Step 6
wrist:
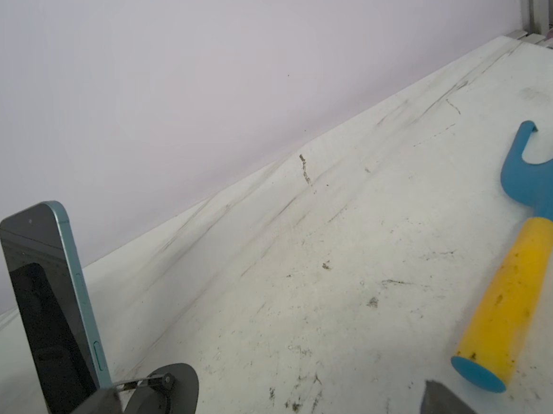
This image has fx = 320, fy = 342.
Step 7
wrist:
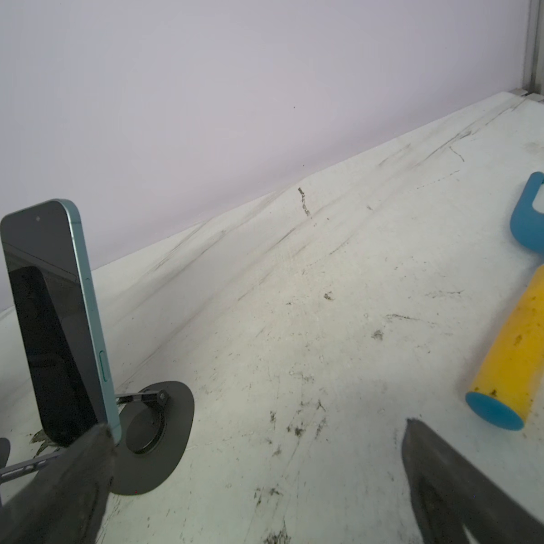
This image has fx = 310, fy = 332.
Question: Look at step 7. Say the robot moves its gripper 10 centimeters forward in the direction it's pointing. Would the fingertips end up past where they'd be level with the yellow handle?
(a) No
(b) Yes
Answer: (b)

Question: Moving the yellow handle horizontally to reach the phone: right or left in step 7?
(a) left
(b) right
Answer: (a)

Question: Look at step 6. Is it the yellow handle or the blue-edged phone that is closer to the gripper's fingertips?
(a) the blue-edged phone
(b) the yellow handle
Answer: (b)

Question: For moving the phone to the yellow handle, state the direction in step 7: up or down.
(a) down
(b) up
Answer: (a)

